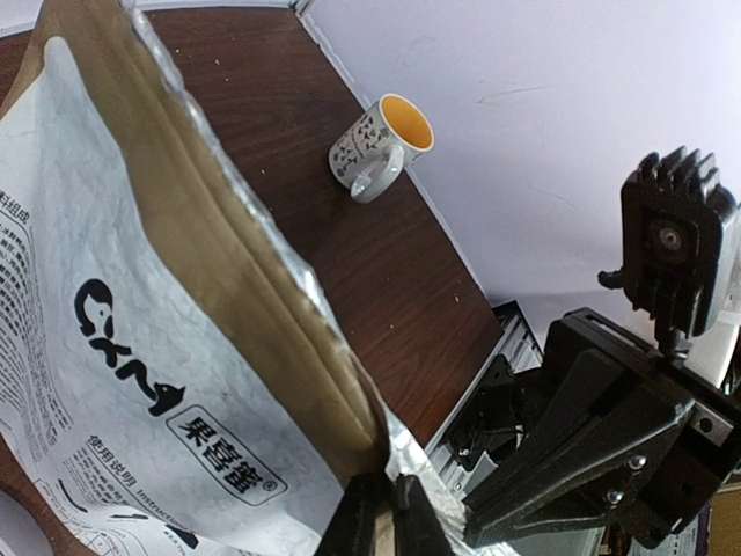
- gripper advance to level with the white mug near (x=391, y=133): 388 millimetres
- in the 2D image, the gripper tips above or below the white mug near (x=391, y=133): below
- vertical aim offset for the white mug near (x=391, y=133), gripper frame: 75 millimetres up
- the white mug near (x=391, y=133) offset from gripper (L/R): 7 millimetres to the right
